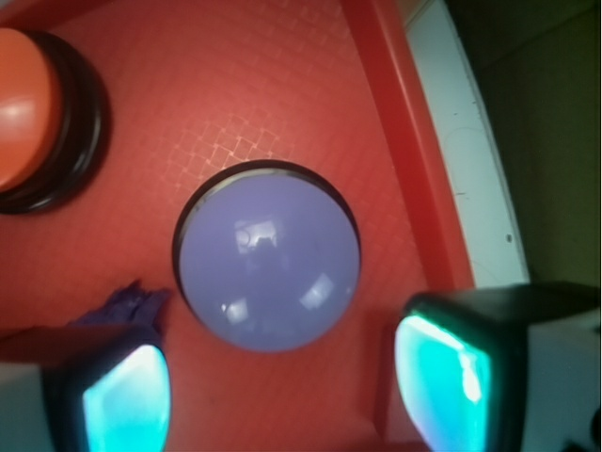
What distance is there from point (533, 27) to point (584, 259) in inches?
4.59

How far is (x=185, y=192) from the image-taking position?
149mm

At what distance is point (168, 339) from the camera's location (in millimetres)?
155

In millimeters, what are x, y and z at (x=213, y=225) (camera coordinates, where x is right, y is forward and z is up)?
(-27, 117, 2)

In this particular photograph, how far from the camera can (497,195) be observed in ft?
0.548

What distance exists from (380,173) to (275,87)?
6.7 cm

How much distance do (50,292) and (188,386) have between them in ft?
0.278

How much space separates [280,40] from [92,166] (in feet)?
0.356

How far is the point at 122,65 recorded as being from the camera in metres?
0.141

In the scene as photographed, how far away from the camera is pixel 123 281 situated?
0.150 m

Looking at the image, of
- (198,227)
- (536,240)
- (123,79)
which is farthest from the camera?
(536,240)

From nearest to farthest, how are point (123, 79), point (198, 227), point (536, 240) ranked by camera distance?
point (198, 227) → point (123, 79) → point (536, 240)

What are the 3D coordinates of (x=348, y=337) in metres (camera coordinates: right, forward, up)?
(0.033, 0.163, -0.057)

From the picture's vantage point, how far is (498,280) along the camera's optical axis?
6.76 inches

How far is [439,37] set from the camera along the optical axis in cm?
15.6

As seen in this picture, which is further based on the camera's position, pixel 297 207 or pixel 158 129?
pixel 158 129

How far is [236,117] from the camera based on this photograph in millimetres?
148

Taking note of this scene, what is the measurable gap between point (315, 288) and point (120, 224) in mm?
98

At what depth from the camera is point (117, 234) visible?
0.148 metres

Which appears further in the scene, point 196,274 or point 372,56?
point 372,56

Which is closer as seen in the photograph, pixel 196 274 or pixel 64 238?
pixel 196 274

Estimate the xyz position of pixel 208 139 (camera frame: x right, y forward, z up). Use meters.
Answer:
(-0.037, 0.148, 0.043)

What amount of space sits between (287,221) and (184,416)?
123 mm
